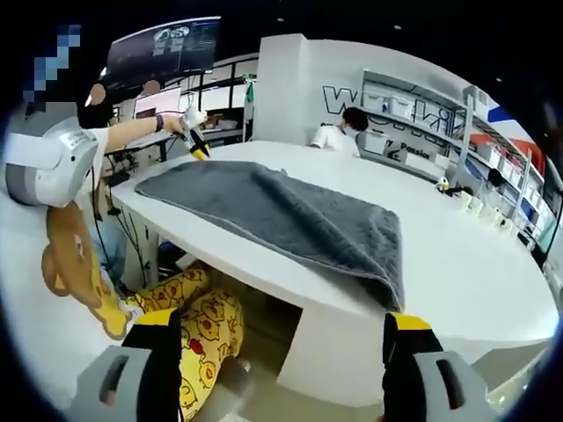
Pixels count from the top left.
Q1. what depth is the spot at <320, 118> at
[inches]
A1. 116.8 in

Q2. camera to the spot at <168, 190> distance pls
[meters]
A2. 0.417 m

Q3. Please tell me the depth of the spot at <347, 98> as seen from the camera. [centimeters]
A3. 262.8 cm

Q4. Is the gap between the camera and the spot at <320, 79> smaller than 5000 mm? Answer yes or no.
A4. yes

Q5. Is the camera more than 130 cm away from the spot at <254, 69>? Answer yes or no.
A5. yes

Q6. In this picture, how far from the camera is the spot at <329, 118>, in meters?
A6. 2.920 m

